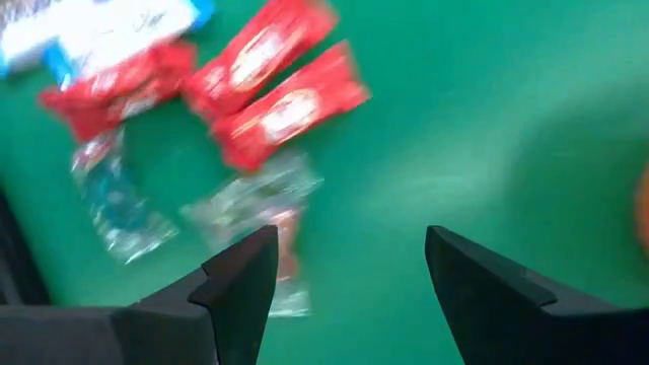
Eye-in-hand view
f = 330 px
### Treated as a south-up map, would the red-wrapped candy @ (322, 91) lie to the north of the red candy @ (291, 23)?
yes

### If objects in the photo were listed from top to bottom, which of the red candy @ (291, 23) or the red-wrapped candy @ (322, 91) would come later?
the red-wrapped candy

